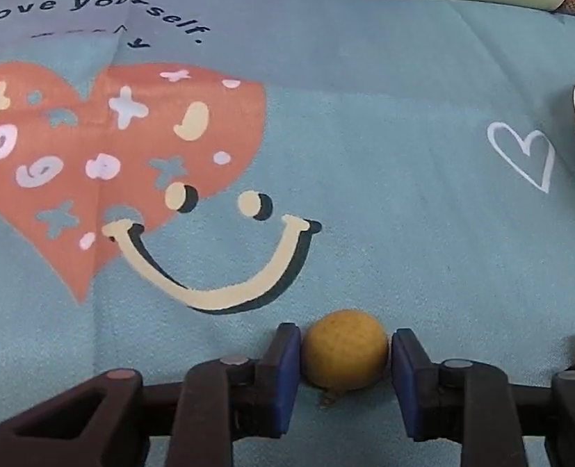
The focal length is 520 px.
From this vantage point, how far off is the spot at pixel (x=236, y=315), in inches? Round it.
roughly 7 inches

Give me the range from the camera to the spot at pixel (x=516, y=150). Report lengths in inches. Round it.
roughly 10 inches

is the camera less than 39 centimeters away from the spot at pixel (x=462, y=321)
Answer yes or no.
yes

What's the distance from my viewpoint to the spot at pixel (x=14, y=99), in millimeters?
roughly 214 millimeters

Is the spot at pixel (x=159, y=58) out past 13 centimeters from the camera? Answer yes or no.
yes

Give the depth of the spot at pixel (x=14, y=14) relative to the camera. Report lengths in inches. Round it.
roughly 11 inches

